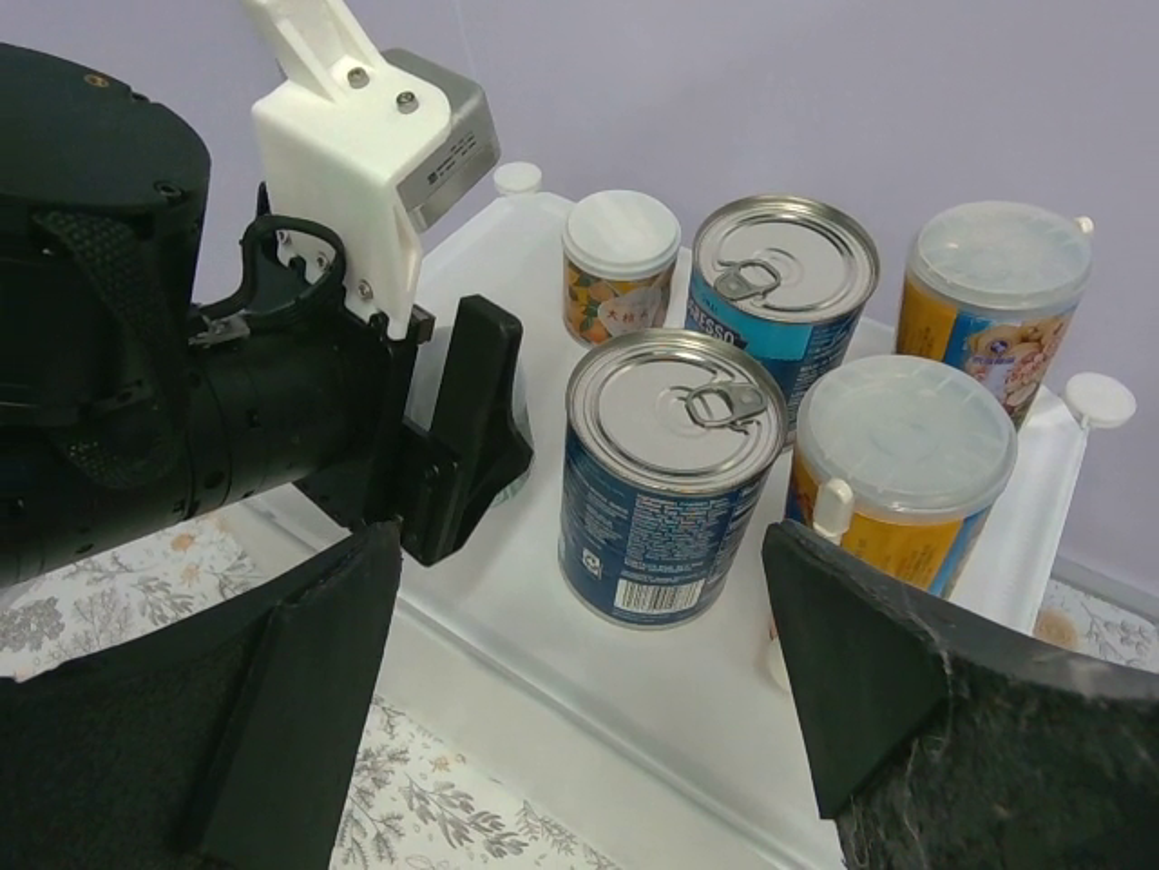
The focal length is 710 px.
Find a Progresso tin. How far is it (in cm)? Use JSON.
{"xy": [783, 292], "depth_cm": 31.9}
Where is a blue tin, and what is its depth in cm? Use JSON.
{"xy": [670, 475], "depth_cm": 25.5}
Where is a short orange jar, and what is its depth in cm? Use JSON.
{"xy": [620, 270], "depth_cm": 37.8}
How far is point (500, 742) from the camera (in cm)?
42.2
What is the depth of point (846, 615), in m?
0.102
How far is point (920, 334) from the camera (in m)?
0.289
